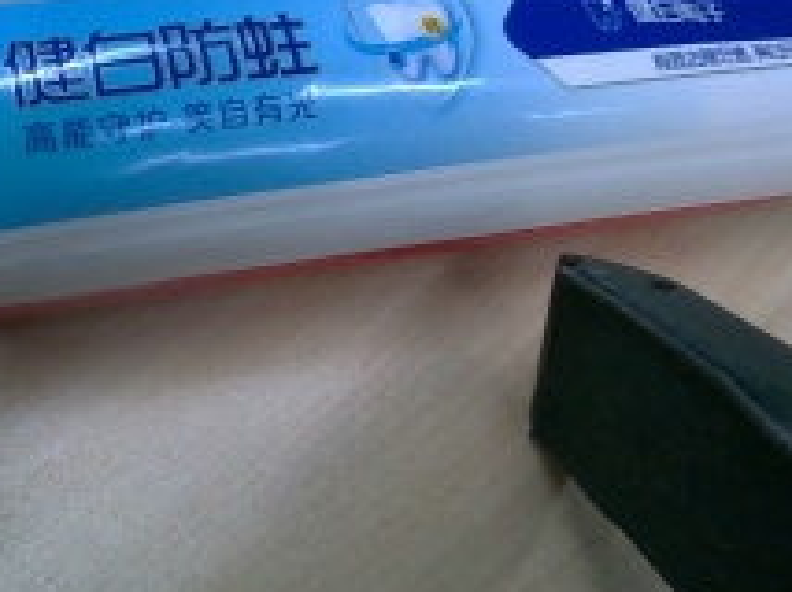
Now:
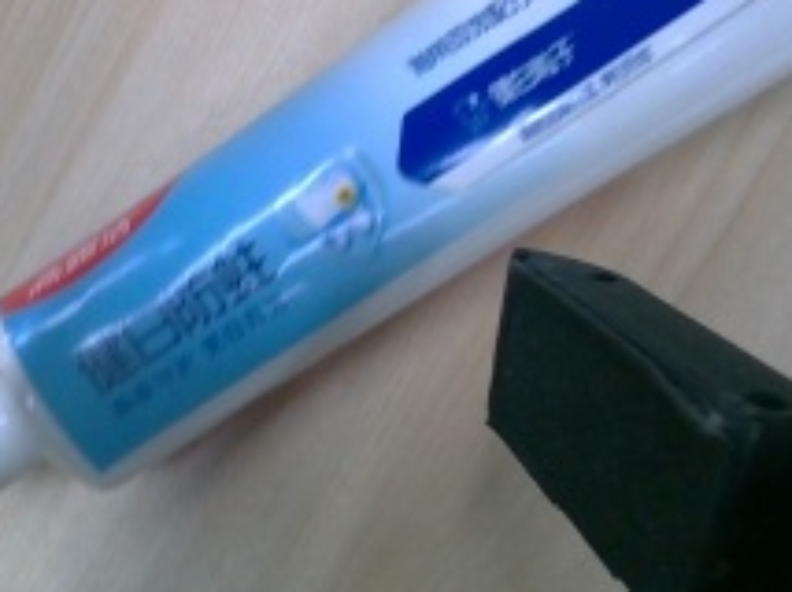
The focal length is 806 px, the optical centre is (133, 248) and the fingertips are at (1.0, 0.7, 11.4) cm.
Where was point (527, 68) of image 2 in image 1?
[671, 4]
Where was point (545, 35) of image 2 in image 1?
out of view
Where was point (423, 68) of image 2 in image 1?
out of view
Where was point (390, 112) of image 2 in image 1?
out of view
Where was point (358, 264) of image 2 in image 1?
[425, 102]
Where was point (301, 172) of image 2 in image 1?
out of view
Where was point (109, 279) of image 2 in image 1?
out of view
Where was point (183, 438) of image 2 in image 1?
[113, 248]
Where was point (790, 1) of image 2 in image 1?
out of view
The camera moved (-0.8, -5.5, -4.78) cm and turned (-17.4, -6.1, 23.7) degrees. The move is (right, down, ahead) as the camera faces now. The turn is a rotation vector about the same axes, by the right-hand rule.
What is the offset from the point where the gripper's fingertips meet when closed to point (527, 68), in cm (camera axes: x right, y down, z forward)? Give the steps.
In image 1: (671, 4)
Lens distortion: small
Without the rotation = (671, 4) rotated by (17.4, 6.1, -23.7) degrees = (689, -631)
Disparity in y = -631 - 68 = -699 px
Pixels from centre = -631 - 248 = -879 px
Depth = (focal length * move down - pixels from centre * move ahead) / disparity = (806 * (-5.5) - (-879) * (-4.78)) / (-699) = (-4433 - 4201.62) / (-699) = -8634.62 / (-699) = 12.4 cm
Right of the camera = (x - centre x) * depth / focal length = (527 - 133) * 12.4 / 806 = 6.1 cm
Down from the camera = (y - centre y) * depth / focal length = (68 - 248) * 12.4 / 806 = -2.8 cm
From the fingertips = (right, down, depth) - fingertips = (6.1, -2.8, 12.4) - (1.0, 0.7, 11.4) = (5.1, -3.5, 1.0) cm
Is that point where the fingertips would close? no
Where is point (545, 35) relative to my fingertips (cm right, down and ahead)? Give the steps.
In image 1: out of view, so can't triangulate
Estimated depth ≈ 12.4 cm
Right of the camera = (x - centre x) * depth / focal length = (545 - 133) * 12.4 / 806 = 6.3 cm
Down from the camera = (y - centre y) * depth / focal length = (35 - 248) * 12.4 / 806 = -3.3 cm
From the fingertips = (right, down, depth) - fingertips = (6.3, -3.3, 12.4) - (1.0, 0.7, 11.4) = (5.3, -4.0, 1.0) cm
Is that point where the fingertips would close? no
